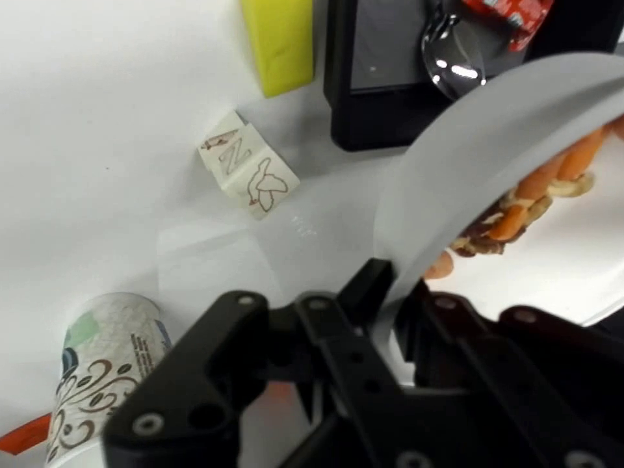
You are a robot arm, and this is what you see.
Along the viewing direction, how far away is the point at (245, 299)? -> 127 millimeters
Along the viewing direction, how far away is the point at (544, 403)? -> 84 millimeters
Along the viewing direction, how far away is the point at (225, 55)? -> 247 millimeters
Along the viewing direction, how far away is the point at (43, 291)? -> 283 millimeters
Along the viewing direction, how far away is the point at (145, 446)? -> 79 millimeters
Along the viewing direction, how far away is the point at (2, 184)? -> 237 millimeters
